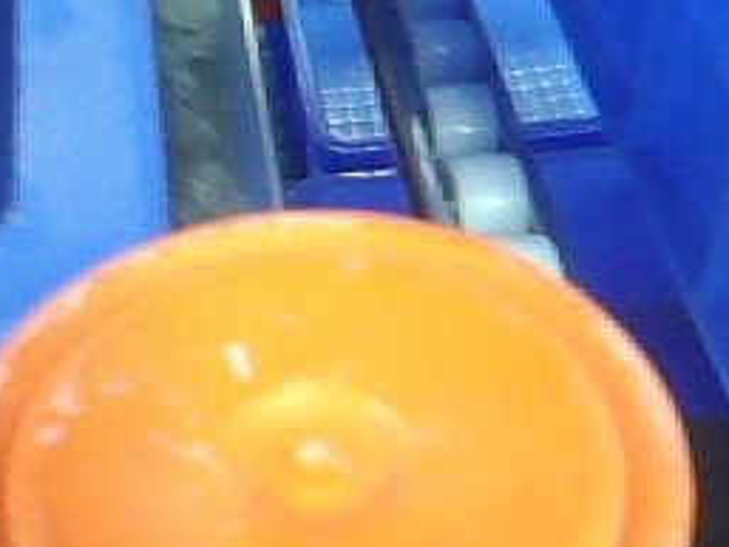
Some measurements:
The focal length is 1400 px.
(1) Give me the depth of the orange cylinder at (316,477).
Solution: Somewhere near 9 cm.
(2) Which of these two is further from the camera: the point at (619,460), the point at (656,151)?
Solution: Probably the point at (656,151).
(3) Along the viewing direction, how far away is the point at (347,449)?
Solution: The camera is 9 cm from the point at (347,449).
